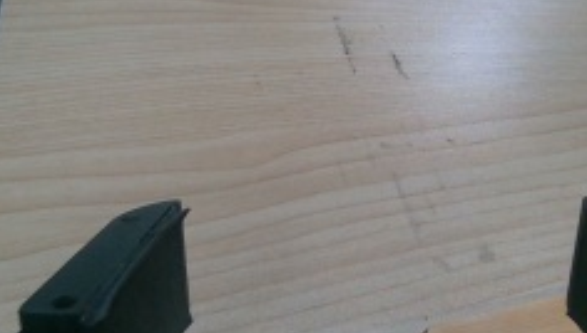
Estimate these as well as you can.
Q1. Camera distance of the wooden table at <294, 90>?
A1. 227 millimeters

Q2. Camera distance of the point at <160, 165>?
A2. 196 millimeters

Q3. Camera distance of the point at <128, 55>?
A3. 236 millimeters

